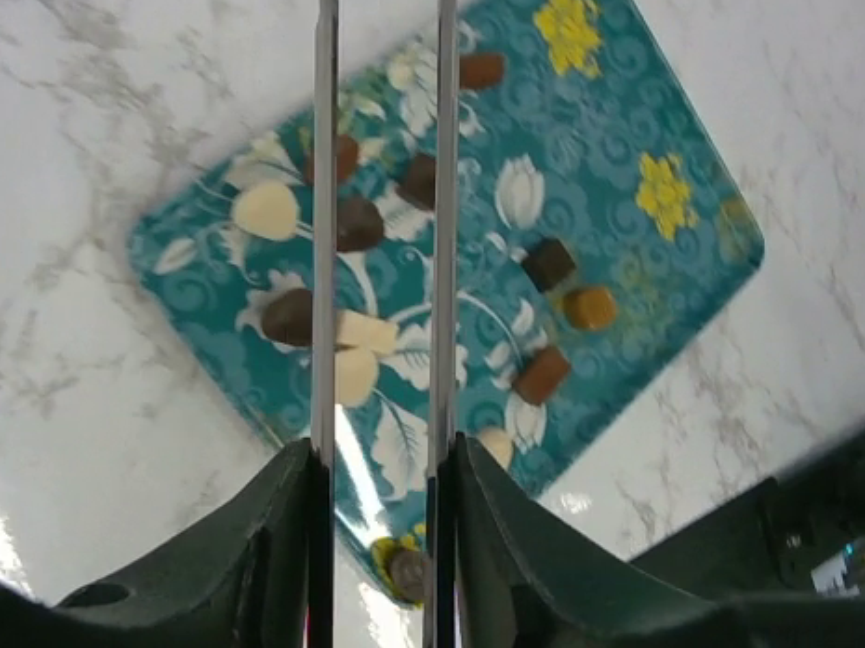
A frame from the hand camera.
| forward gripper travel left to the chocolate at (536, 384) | 191 mm |
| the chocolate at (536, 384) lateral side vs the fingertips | right |
